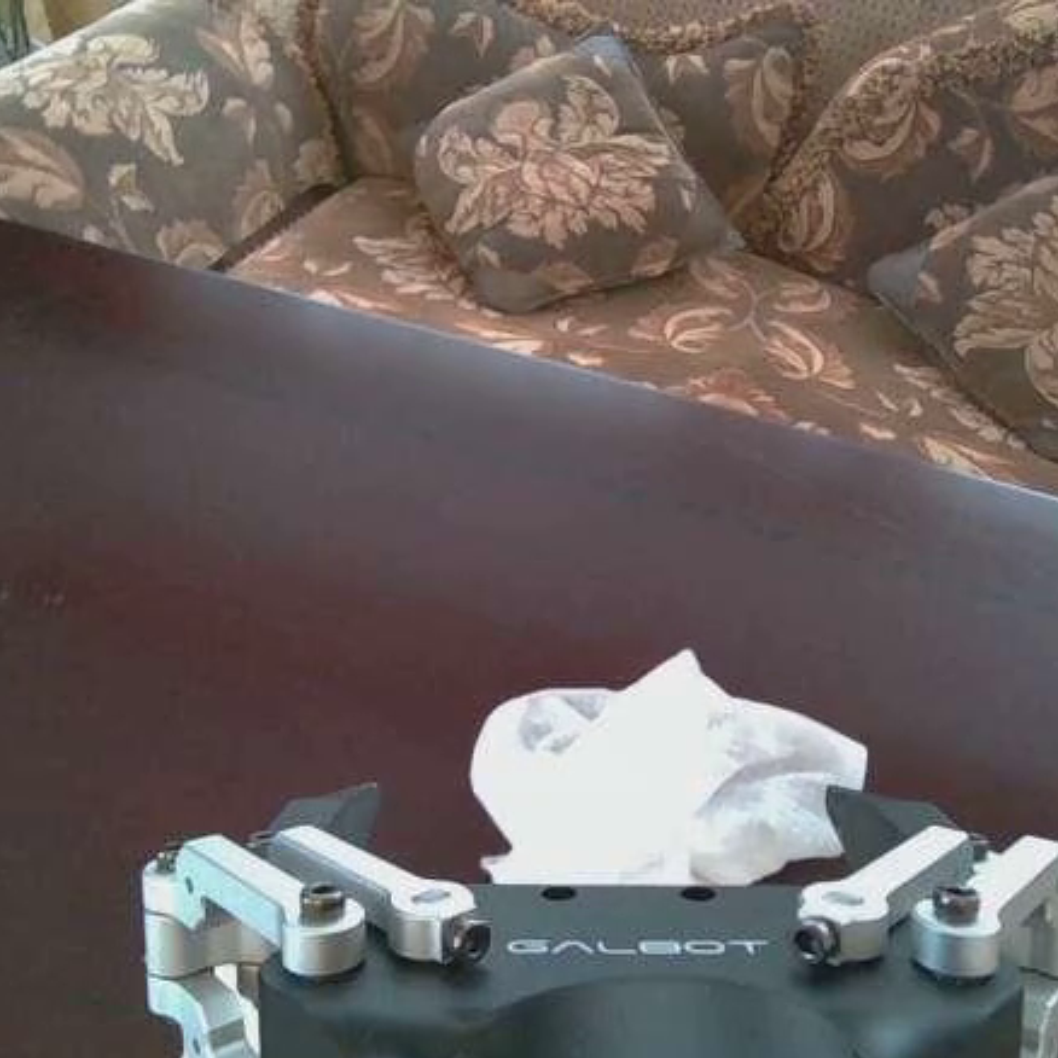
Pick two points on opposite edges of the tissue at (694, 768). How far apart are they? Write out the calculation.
Actual size ≈ 12.3 cm
Opposite edges: (472, 768), (868, 768)
Size in pixels = 868 − 472 = 396 px
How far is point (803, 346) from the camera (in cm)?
113.5
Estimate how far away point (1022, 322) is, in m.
1.072
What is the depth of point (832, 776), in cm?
28.9
